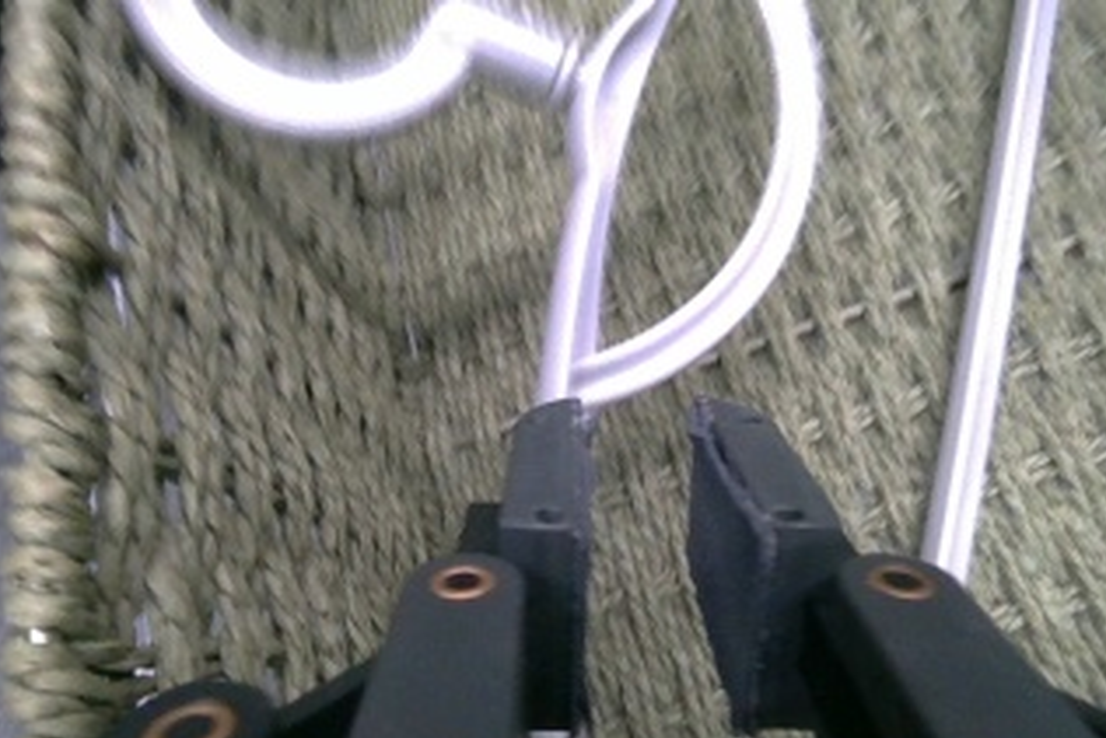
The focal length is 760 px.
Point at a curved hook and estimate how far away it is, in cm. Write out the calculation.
Position in the image: (320, 106)
Edges: (166, 69), (572, 69)
Span in the image = 572 − 166 = 406 px
True span ≈ 6.9 cm
Distance = focal length × true span ÷ span in the image = 760 × 6.9 ÷ 406 = 12.9 cm
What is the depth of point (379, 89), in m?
0.132
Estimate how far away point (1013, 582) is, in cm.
16.1
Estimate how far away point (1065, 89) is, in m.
0.186
